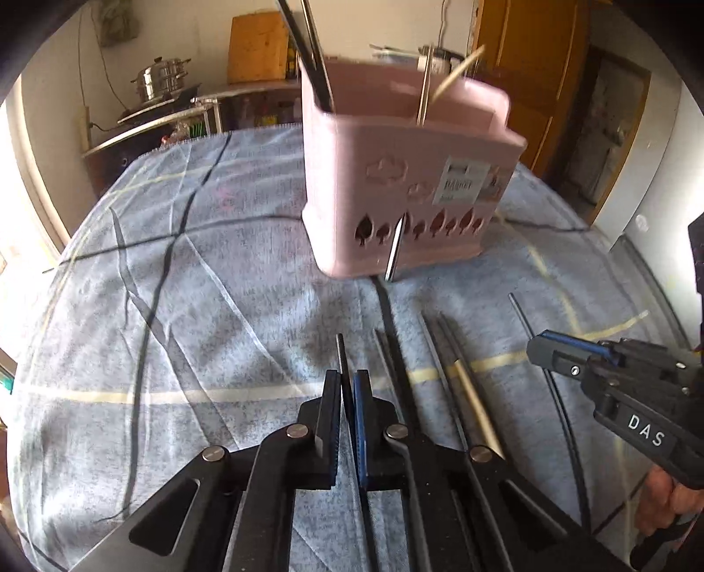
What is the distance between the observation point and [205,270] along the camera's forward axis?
0.593ft

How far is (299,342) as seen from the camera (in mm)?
152

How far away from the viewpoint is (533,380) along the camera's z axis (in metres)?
0.146

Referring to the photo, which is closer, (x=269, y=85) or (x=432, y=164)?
(x=432, y=164)

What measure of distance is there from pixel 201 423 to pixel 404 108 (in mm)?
222

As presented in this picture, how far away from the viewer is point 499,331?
0.551 ft

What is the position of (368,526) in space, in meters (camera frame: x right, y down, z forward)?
(0.009, 0.104, 0.097)

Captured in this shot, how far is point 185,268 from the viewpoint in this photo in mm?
181

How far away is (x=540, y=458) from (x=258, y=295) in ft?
0.688

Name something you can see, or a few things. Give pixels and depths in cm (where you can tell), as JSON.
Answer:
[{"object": "pink basket", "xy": [396, 175], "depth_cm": 13.7}, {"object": "black chopstick", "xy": [341, 357], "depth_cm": 13.7}, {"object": "metal utensil", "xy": [393, 251], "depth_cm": 18.0}, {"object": "steel pot", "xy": [161, 81]}, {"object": "wooden board", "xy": [260, 48]}, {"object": "blue checked cloth", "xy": [185, 334], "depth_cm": 14.9}]

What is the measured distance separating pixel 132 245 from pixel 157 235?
3.0cm

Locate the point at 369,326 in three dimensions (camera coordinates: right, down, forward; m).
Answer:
(0.013, 0.011, 0.163)

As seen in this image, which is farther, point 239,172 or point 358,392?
point 239,172

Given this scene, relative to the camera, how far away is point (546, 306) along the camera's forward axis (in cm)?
18.3

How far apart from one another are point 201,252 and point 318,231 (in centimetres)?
9.7

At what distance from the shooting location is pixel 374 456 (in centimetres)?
7.1

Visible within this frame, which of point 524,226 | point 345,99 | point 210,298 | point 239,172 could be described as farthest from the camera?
point 239,172

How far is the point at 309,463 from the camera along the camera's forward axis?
0.069 metres
